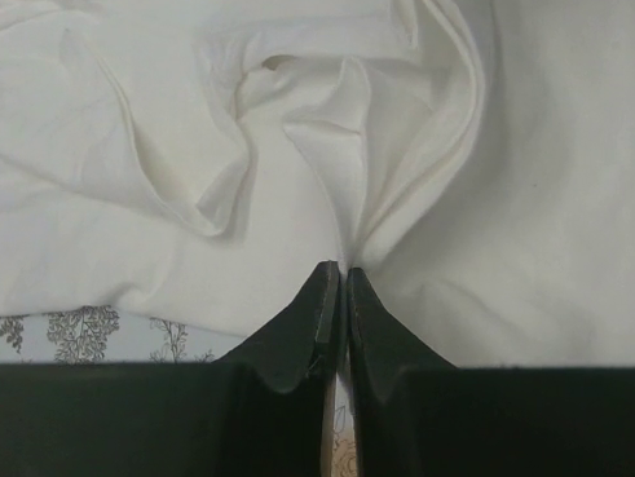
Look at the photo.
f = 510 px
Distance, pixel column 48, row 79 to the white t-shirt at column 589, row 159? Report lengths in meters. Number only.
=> 0.294
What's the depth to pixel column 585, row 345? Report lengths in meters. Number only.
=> 0.172
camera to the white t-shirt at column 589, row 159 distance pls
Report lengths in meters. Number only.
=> 0.177
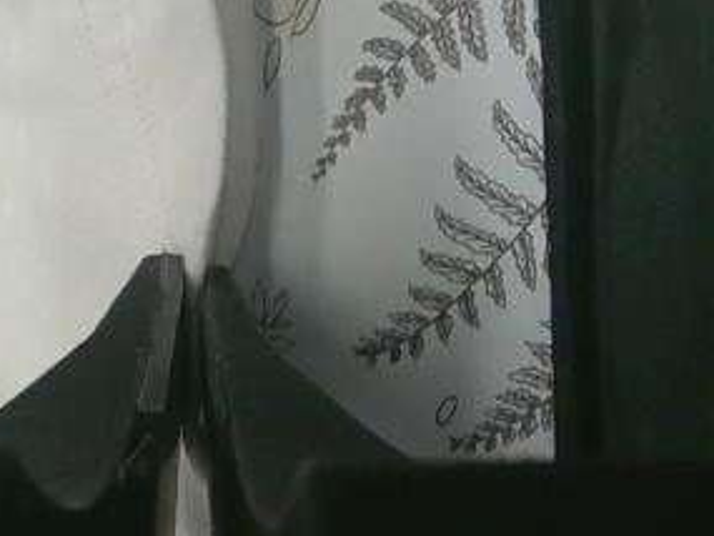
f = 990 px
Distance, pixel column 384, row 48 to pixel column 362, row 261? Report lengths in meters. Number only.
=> 0.033
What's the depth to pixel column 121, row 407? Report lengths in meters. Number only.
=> 0.089
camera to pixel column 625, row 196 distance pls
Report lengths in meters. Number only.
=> 0.149
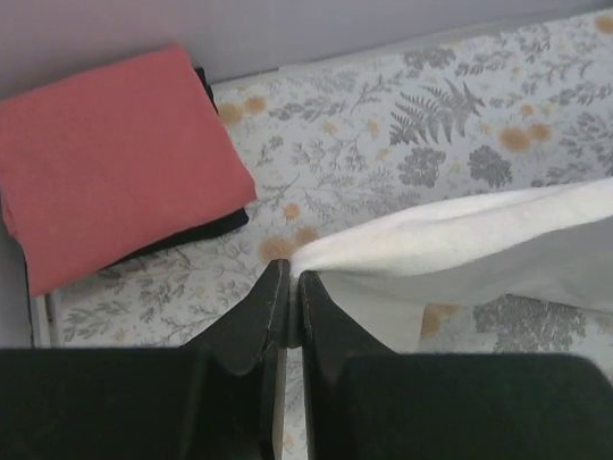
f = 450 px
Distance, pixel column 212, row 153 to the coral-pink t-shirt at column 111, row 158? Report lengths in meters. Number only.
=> 0.107
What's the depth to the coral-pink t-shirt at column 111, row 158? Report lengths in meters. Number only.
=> 0.469
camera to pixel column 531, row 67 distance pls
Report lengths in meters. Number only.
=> 0.652
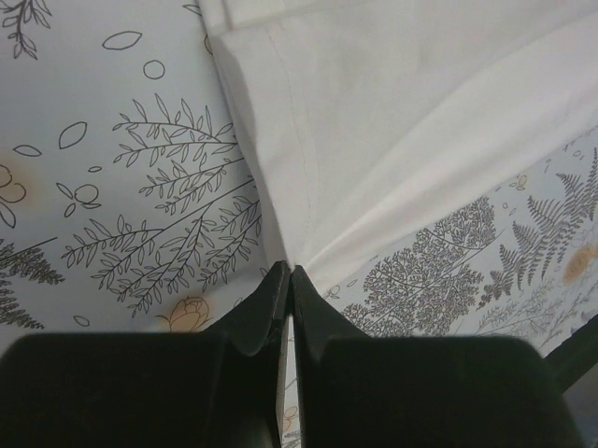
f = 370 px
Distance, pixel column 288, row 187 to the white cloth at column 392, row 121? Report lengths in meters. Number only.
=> 0.059
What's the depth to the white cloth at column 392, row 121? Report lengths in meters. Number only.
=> 0.164
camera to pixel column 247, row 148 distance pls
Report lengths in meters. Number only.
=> 0.137
